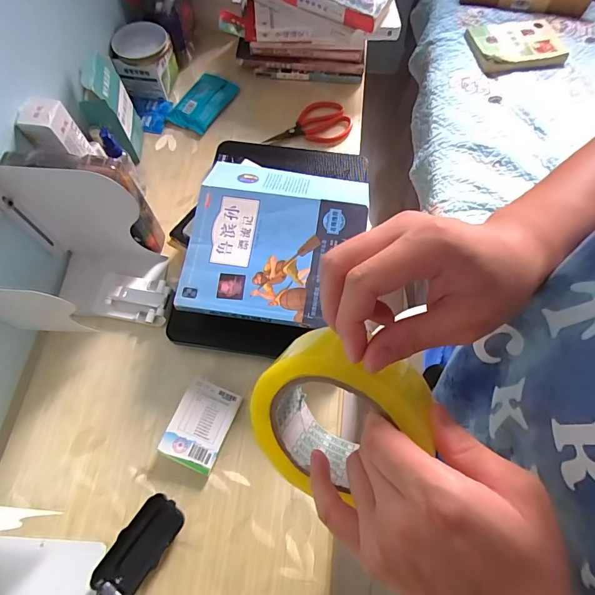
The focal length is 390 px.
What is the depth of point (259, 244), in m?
0.498
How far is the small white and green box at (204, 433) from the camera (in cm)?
50.4
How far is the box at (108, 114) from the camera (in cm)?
62.4
